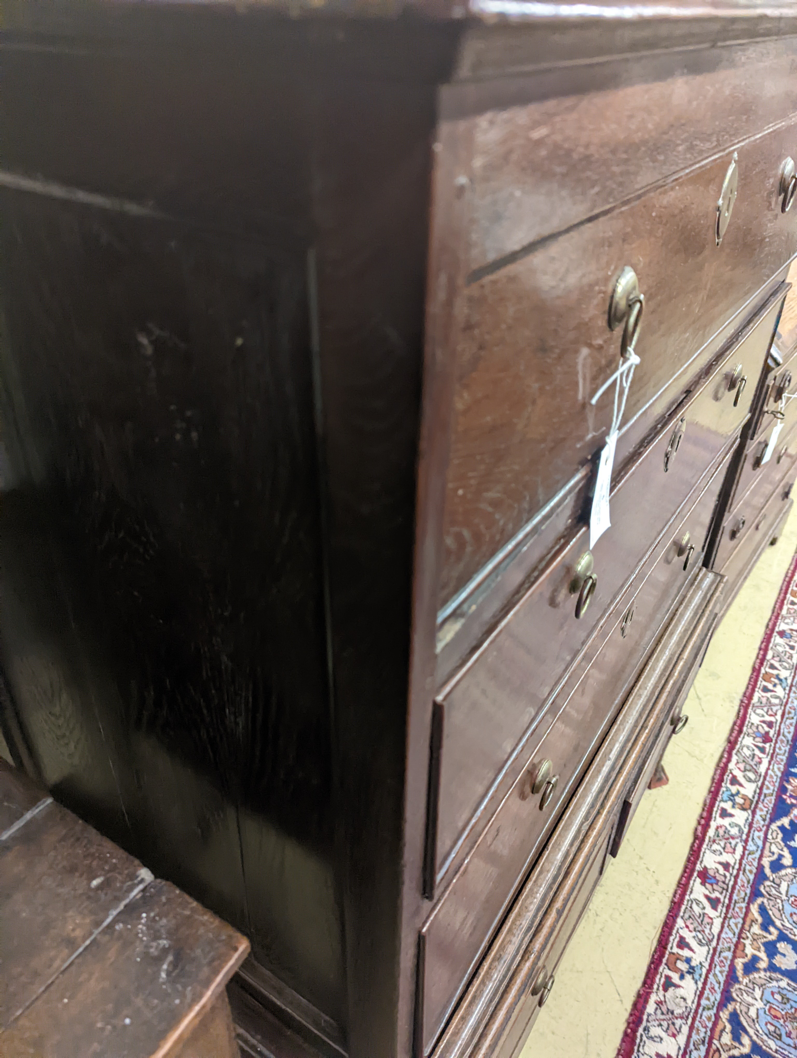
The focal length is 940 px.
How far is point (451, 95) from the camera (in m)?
0.373
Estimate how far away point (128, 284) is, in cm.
48.5
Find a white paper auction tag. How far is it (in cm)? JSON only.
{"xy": [602, 491], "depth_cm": 62.9}
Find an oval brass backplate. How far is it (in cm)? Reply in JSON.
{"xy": [727, 198], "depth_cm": 71.5}
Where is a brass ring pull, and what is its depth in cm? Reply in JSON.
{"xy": [632, 325], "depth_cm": 56.9}
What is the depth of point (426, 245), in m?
0.386
